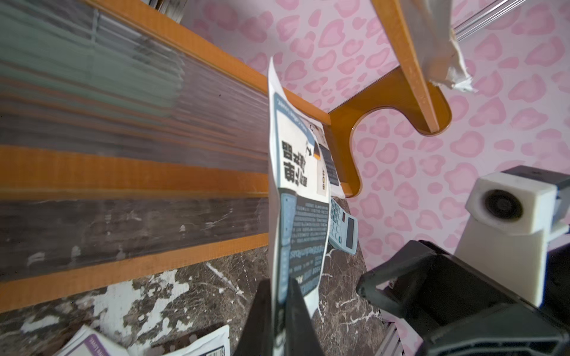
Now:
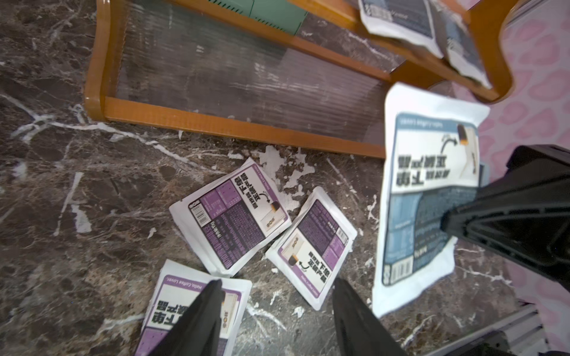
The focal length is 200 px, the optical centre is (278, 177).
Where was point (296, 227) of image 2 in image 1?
out of view
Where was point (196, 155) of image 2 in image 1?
out of view
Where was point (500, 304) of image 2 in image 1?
[373, 340]
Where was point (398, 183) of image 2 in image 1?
moved
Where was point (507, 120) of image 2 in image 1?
[366, 175]
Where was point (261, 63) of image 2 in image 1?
[108, 155]
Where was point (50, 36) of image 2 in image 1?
out of view
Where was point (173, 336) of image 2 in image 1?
on the gripper
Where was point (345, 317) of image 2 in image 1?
on the gripper
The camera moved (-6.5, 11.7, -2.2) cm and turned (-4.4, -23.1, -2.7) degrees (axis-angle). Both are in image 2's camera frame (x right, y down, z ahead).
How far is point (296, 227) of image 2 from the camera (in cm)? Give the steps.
In image 1: out of view, so can't triangulate
Depth by eye ~ 26.9 cm
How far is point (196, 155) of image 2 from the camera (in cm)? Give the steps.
In image 1: out of view, so can't triangulate
Depth by eye ~ 24.0 cm
